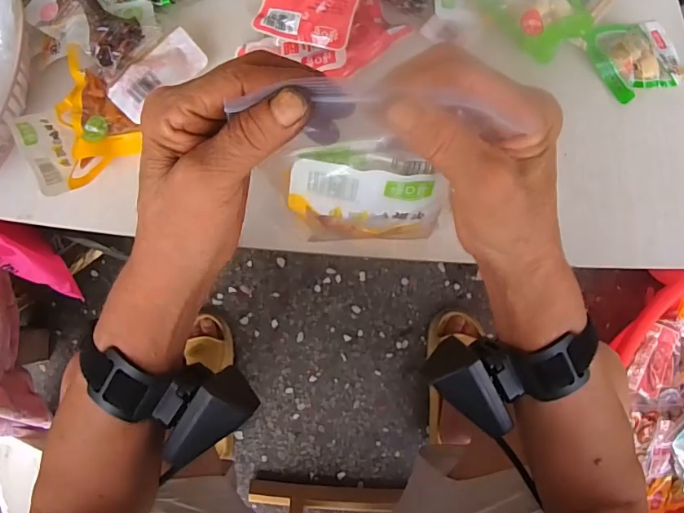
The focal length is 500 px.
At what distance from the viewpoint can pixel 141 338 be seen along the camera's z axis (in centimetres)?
23.8

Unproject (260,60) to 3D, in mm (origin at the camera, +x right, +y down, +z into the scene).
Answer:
(-37, -84, 204)

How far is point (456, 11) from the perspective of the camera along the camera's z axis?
387mm

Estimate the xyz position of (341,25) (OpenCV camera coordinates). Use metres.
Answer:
(-0.003, -0.173, 0.349)

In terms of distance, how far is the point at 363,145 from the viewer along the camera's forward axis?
9.65 inches

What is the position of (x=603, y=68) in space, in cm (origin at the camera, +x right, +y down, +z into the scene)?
(24.0, -16.8, 39.0)

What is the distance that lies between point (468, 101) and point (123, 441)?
0.827ft

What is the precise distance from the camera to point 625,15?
40.8 centimetres

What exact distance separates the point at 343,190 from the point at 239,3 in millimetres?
235

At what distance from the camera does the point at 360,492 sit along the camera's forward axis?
79.1cm

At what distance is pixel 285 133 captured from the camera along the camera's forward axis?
0.661ft

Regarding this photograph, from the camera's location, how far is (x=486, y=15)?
39.0 cm

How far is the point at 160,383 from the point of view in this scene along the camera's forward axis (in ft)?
0.829

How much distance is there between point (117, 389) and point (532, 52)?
0.388 m

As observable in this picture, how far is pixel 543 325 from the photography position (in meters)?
0.250
